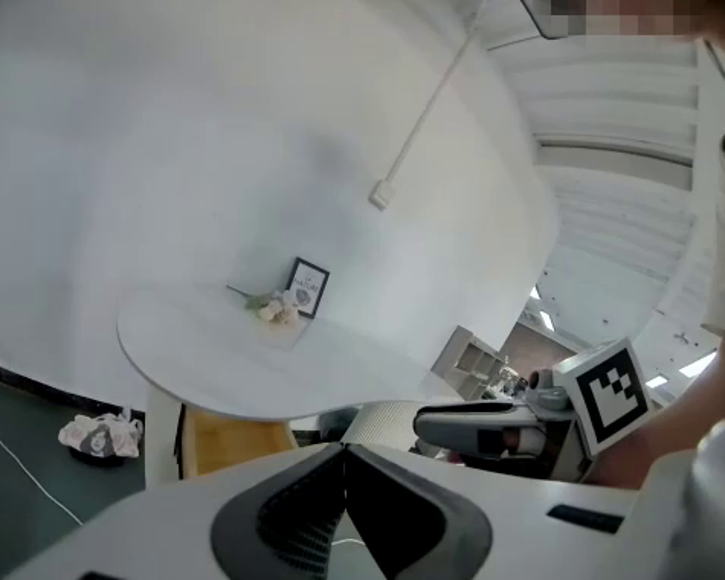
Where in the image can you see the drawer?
(232, 441)

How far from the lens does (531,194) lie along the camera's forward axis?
155.9 centimetres

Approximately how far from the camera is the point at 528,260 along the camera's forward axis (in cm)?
183.0

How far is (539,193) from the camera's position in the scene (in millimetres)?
1620

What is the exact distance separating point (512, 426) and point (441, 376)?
150.8 centimetres

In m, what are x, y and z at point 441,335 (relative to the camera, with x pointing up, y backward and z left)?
(-0.291, -1.478, -0.532)

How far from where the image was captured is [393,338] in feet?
4.11

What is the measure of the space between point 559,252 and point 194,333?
12.333ft

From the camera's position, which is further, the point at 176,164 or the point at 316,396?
the point at 176,164

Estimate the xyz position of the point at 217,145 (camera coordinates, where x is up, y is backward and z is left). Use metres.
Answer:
(0.476, -0.617, 0.447)

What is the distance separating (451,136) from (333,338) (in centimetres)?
111.4

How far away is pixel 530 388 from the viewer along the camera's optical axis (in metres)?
0.18

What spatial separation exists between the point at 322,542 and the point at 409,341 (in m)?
1.32

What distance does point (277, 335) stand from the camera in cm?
59.0

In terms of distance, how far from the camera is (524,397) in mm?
179

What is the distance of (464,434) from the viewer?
15.3 centimetres

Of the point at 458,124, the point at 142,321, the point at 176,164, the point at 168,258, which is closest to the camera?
the point at 142,321

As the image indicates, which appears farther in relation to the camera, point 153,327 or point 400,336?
point 400,336
